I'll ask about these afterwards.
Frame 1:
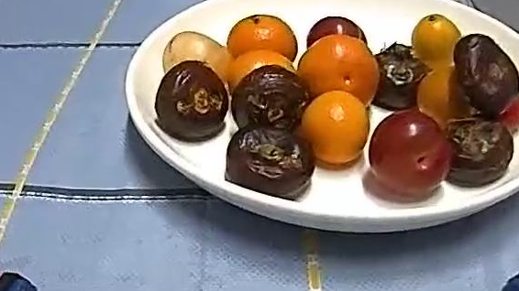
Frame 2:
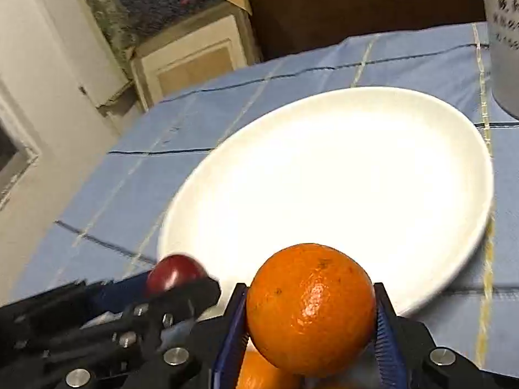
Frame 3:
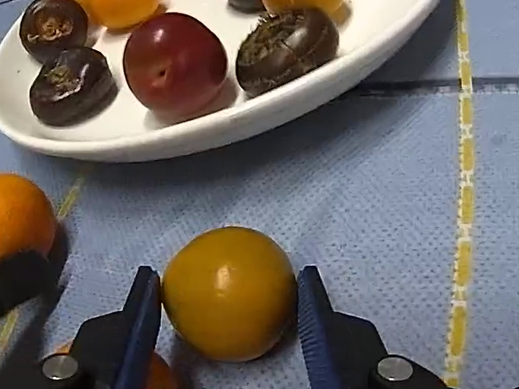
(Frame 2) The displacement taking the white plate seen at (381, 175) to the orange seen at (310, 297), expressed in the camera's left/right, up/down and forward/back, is 0.056 m left, 0.052 m down and 0.171 m back.
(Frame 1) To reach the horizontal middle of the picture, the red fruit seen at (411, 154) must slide left.
